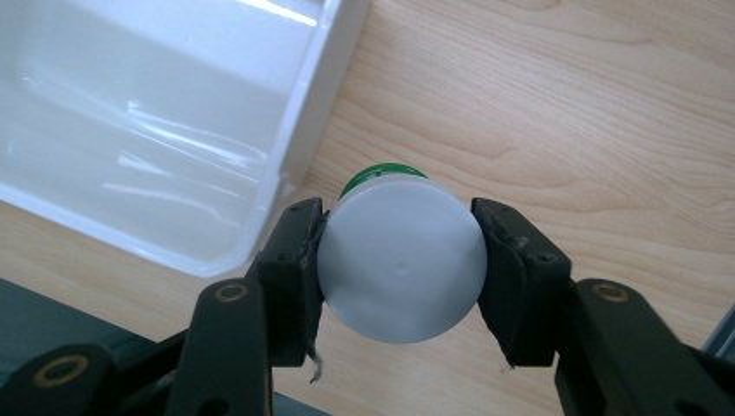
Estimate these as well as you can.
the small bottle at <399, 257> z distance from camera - 9.0 cm.
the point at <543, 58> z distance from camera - 25.0 cm.
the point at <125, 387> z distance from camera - 6.2 cm.
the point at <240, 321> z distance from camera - 6.3 cm.
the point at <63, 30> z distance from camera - 26.1 cm.
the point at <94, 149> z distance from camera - 27.5 cm.
